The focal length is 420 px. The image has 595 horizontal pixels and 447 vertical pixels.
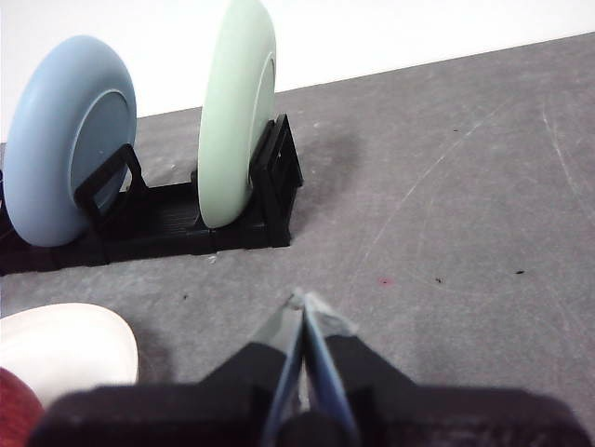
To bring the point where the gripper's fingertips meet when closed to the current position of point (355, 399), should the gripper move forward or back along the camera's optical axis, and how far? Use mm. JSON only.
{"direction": "back", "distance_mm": 65}

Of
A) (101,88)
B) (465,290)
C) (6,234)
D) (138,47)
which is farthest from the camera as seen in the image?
(138,47)

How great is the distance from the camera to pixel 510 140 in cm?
43.1

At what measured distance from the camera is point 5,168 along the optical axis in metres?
0.30

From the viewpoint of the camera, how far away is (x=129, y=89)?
42.1 cm

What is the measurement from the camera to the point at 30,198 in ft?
1.06

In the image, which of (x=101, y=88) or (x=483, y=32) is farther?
(x=483, y=32)

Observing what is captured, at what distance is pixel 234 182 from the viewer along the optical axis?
310 millimetres

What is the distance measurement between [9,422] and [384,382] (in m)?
0.23

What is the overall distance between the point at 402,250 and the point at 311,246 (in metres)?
0.08

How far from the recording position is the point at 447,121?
1.643 feet

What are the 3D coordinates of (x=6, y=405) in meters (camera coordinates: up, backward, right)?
(-0.098, -0.222, -0.160)

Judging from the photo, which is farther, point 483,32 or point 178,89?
point 178,89

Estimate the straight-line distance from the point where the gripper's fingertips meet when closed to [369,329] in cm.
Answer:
15.0

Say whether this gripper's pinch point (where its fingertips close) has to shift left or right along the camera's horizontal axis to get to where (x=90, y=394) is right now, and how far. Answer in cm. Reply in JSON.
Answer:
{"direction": "left", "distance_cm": 2.8}

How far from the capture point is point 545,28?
66.2 cm

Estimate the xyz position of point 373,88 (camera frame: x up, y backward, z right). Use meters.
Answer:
(0.212, -0.661, 0.108)

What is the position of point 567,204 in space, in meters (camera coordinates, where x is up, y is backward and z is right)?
(0.014, -0.330, 0.205)

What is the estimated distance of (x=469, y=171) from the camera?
39.9cm

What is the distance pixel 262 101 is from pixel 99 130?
6.19 inches

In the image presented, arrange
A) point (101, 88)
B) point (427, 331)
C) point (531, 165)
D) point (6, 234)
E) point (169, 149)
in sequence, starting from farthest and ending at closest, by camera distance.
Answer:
point (169, 149)
point (6, 234)
point (531, 165)
point (101, 88)
point (427, 331)

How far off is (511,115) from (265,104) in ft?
0.97

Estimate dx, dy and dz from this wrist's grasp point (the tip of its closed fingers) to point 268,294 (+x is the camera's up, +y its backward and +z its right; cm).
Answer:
(-2.9, -18.5, -2.8)

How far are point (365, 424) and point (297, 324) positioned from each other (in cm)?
4.6

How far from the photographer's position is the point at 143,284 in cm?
36.3

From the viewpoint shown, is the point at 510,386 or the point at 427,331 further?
the point at 427,331

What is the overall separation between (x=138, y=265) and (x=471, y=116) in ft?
1.32
